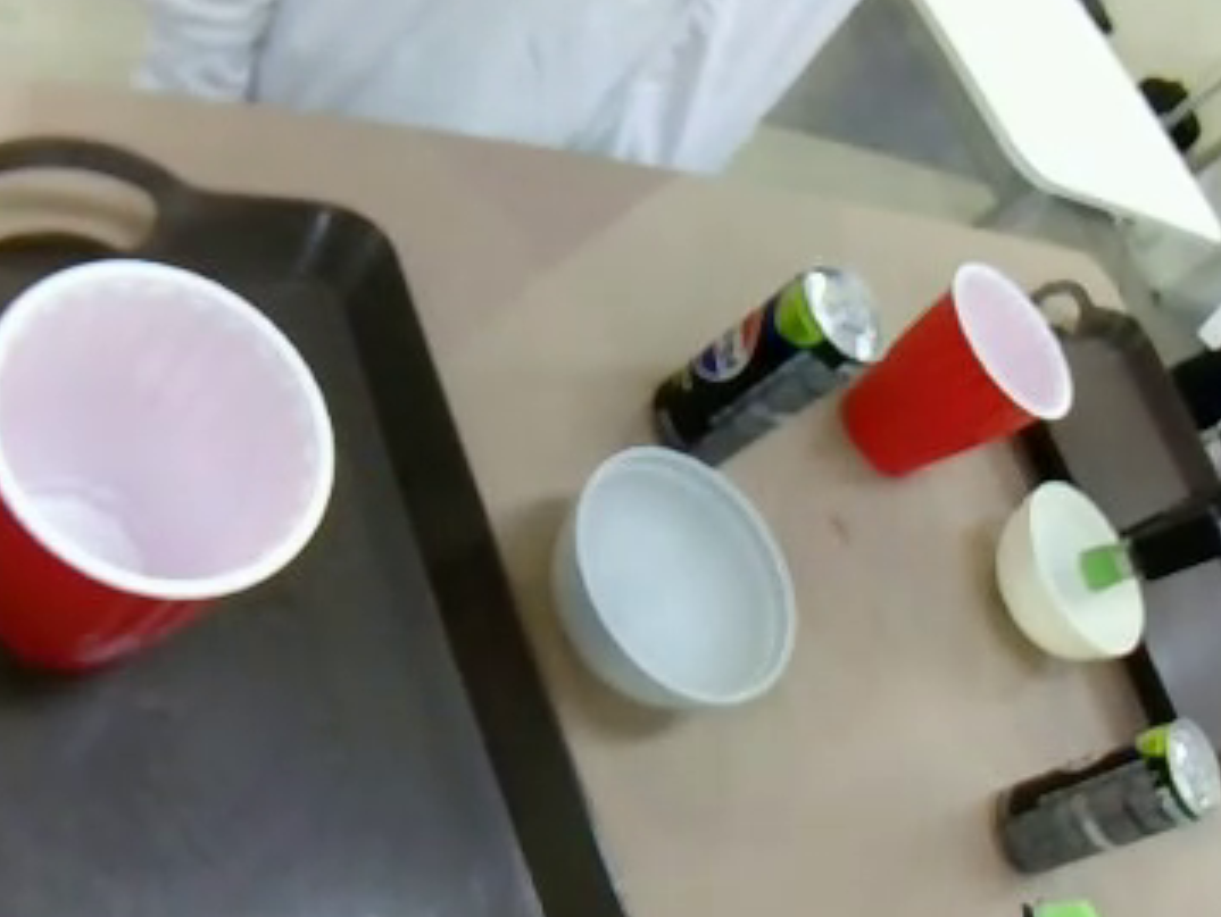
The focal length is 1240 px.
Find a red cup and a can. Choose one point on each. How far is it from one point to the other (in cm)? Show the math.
Red cup: at (977, 369), depth ≈ 63.8 cm
Can: at (810, 335), depth ≈ 52.8 cm
Offset across the image ≈ 10.7 cm
Depth offset = 63.8 − 52.8 = 11.0 cm
Straight-line distance = √(offset across the image² + depth offset²) = √(10.7² + 11.0²) = 15.3 cm
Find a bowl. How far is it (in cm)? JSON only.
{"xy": [673, 574], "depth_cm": 54.8}
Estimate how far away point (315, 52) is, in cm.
66.9
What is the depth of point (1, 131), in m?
0.44
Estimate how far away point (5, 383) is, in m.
0.29
